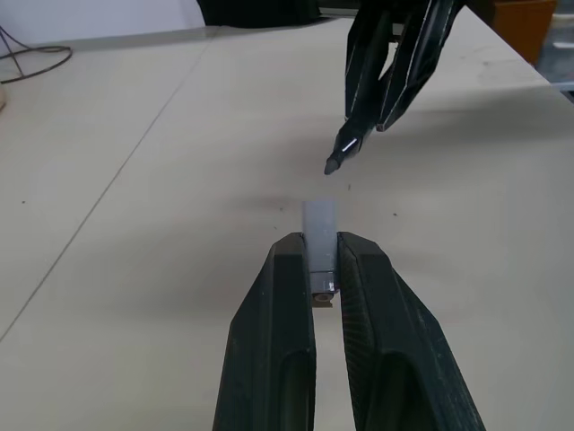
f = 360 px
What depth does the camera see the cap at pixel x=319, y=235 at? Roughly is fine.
4 inches
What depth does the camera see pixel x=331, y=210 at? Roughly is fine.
4 inches
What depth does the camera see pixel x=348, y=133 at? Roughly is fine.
5 inches
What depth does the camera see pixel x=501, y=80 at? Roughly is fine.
13 inches
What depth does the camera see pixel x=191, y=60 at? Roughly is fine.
19 inches
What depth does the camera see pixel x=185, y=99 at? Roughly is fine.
16 inches
